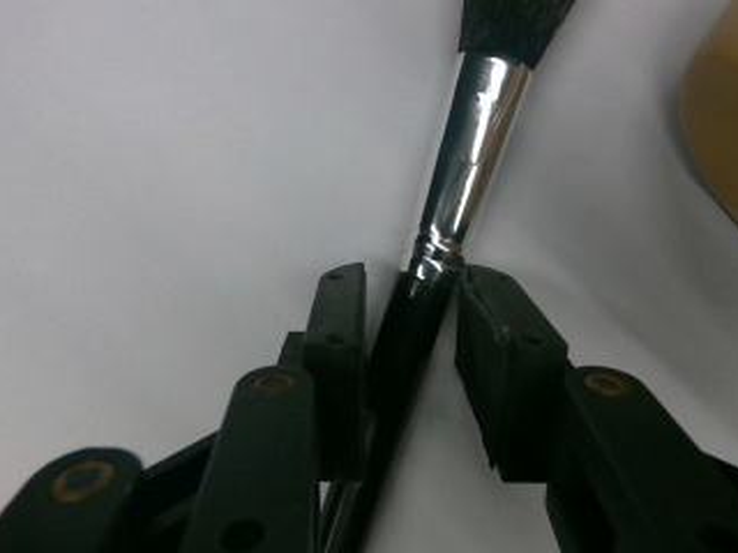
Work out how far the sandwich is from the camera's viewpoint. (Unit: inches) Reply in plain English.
This photo doesn't show any sandwich.
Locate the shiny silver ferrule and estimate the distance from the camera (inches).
column 464, row 162, 3.4 in
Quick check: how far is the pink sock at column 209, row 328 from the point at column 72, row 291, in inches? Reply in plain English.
I can't tell, because I don't see any pink sock.
